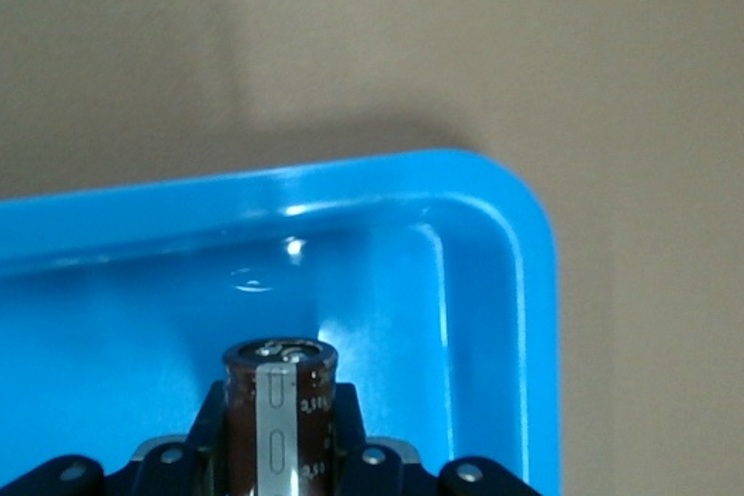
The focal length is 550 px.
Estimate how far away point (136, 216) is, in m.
0.137
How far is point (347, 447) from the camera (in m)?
0.125
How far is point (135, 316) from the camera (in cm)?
17.0
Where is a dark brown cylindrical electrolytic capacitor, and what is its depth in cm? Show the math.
Pixel: (279, 386)
Opposite edges: (228, 449), (330, 449)
Span in pixels = 330 − 228 = 102 px
Real span ≈ 2.4 cm
Distance = focal length × real span / span in pixels = 550 × 2.4 / 102 = 12.9 cm
